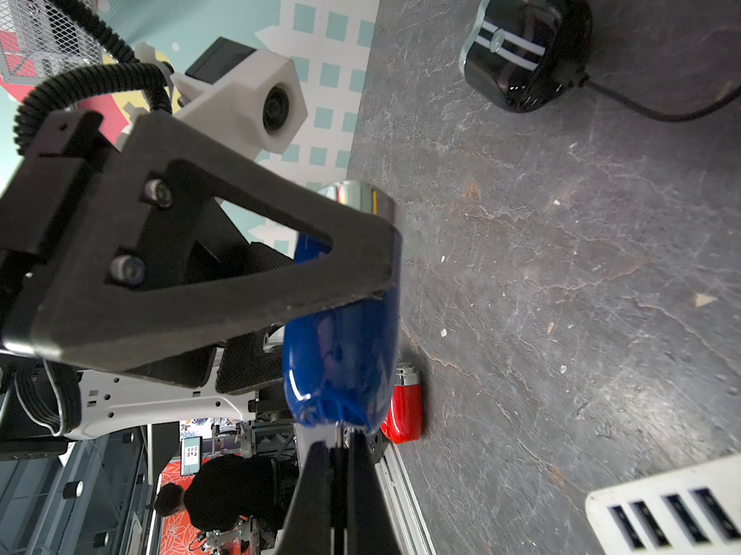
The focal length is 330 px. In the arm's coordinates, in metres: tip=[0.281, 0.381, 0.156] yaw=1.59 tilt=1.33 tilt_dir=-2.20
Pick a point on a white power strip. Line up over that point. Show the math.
White power strip: at (706, 524)
Going straight down, the gripper lands at: (665, 432)
Offset right in the picture ≈ 0.024 m
Offset up in the picture ≈ -0.018 m
Picture right, in the arm's axes = (cos(yaw), sin(yaw)) = (cos(1.59), sin(1.59)) = (-0.019, 1.000)
Picture up, in the arm's axes = (-sin(yaw), cos(yaw)) = (-1.000, -0.019)
Move = offset right × picture right + offset up × picture up = 0.024 × (-0.019, 1.000) + (-0.018) × (-1.000, -0.019) = (0.018, 0.024) m
Target = tip + move = (0.281, 0.381) + (0.018, 0.024) = (0.299, 0.405) m
Distance to move = √(0.018² + 0.024²) = 0.030 m
Lined up before the move (within 0.02 m)? 0.030 ≥ 0.02, so no
